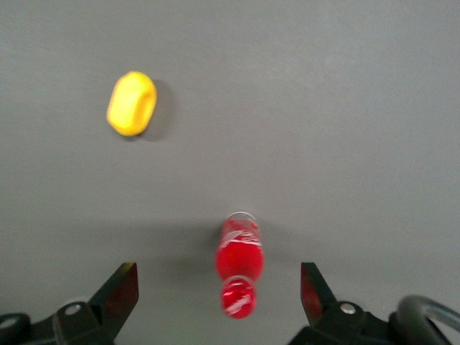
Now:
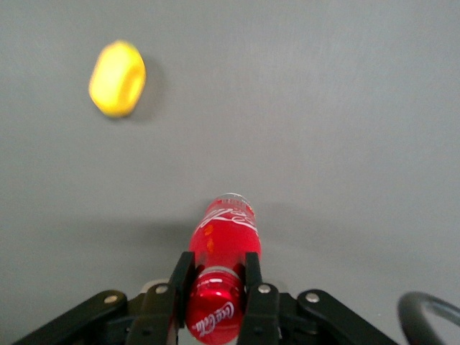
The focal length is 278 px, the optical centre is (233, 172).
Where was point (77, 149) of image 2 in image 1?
[97, 166]
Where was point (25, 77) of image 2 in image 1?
[48, 105]
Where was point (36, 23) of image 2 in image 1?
[55, 55]
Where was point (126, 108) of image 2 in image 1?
[140, 128]
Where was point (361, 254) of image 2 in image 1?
[363, 251]
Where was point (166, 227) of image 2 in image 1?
[181, 234]
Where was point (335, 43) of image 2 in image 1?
[329, 56]
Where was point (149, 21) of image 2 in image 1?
[156, 46]
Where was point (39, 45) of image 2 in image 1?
[59, 75]
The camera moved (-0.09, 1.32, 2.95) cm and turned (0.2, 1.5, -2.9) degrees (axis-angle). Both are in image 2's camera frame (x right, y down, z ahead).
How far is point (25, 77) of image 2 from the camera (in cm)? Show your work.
In image 1: (48, 105)
Lens distortion: small
With the camera's turn undone = (48, 105) rotated by (-0.2, -1.5, 2.9) degrees = (41, 95)
Disparity in y = 95 - 77 = 18 px
Pixels from centre = 95 - 172 = -77 px
Depth = (focal length * move down - pixels from centre * move ahead) / disparity = (278 * 1.32 - (-77) * 2.95) / 18 = (366.96 - (-227.15)) / 18 = 594.11 / 18 = 33.0 cm
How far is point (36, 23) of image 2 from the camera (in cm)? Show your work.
In image 1: (55, 55)
Lens distortion: small
With the camera's turn undone = (55, 55) rotated by (-0.2, -1.5, 2.9) degrees = (51, 45)
Disparity in y = 45 - 23 = 22 px
Pixels from centre = 45 - 172 = -127 px
Depth = (focal length * move down - pixels from centre * move ahead) / disparity = (278 * 1.32 - (-127) * 2.95) / 22 = (366.96 - (-374.65)) / 22 = 741.61 / 22 = 33.7 cm
